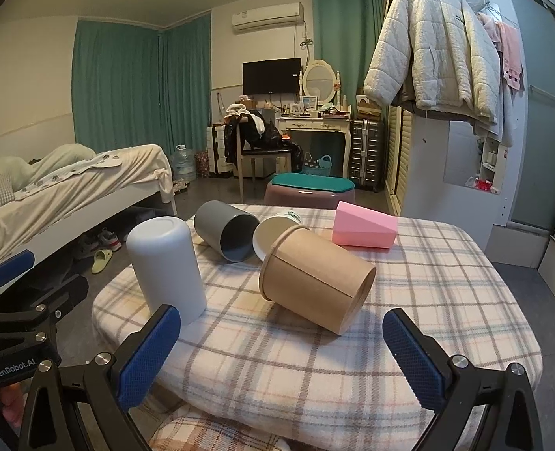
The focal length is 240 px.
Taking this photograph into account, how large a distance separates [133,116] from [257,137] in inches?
88.67

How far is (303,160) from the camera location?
208.8cm

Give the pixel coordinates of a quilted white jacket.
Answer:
[437,47]

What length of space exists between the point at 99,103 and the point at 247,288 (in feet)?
10.902

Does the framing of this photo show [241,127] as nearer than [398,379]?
No

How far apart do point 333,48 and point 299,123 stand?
106.6 centimetres

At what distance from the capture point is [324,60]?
2248 millimetres

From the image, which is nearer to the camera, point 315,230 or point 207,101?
point 315,230

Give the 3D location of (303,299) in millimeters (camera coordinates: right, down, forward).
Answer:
(23, 65, 205)

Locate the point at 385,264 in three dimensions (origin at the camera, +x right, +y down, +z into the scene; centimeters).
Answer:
(15.4, 5.5, 32.0)

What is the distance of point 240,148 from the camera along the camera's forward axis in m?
1.855

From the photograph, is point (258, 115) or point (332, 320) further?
point (258, 115)

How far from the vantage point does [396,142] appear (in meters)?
1.748

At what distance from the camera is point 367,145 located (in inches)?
83.72

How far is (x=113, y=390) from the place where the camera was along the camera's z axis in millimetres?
48

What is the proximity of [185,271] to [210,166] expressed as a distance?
289.9cm

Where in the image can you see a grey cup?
(226, 231)

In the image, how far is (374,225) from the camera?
0.339 metres

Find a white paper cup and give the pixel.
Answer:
[269, 231]

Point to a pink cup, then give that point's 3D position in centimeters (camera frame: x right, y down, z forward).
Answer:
(364, 225), at (12.8, -0.1, 34.3)

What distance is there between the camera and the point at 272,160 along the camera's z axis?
2810mm
